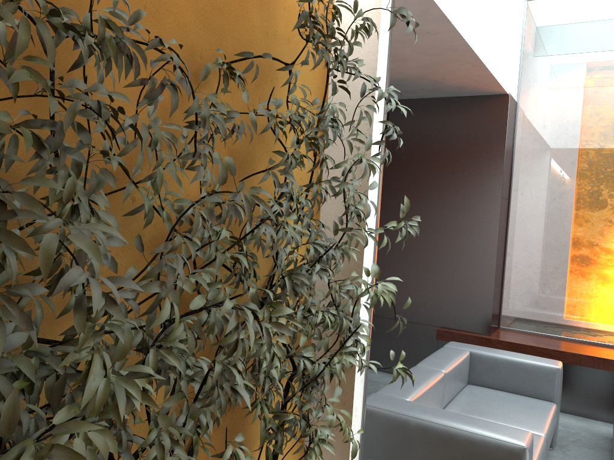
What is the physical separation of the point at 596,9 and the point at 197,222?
18.3 feet

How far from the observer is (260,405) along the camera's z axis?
6.40 feet

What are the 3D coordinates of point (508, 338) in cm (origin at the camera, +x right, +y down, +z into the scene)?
(198, 107, 524)

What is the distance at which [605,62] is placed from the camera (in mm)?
5210

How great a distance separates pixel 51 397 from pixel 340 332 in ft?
4.35

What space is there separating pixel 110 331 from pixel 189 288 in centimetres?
20

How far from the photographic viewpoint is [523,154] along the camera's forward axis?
5.59m

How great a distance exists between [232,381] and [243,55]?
108 cm

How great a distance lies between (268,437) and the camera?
1956 millimetres

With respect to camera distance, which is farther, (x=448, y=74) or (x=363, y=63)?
(x=448, y=74)

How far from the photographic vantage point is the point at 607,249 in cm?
520

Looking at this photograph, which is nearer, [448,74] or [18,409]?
[18,409]

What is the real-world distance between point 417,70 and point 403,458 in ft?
10.4

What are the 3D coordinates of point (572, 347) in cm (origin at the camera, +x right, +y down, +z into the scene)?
(252, 112, 506)

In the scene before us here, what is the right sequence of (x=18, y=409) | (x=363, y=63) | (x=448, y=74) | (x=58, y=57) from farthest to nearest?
(x=448, y=74) > (x=363, y=63) > (x=58, y=57) > (x=18, y=409)

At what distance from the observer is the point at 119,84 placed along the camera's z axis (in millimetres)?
1533

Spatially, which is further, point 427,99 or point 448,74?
point 427,99

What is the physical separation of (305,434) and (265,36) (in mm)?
1567

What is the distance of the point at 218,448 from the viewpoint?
2066mm

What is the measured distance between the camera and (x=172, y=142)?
1398mm

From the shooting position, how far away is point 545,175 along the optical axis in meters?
5.48

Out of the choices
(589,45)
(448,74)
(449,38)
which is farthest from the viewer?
(589,45)

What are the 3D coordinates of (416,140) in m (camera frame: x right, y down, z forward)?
(1.17, -0.96, 5.67)
